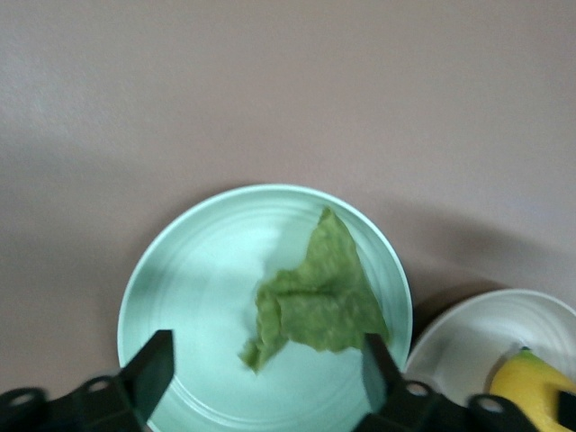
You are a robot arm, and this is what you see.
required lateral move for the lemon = right
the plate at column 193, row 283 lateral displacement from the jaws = left: 5 centimeters
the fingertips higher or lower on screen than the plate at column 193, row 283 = lower
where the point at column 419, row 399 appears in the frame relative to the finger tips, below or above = below
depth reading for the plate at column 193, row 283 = 23 centimeters
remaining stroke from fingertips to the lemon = 7 centimeters
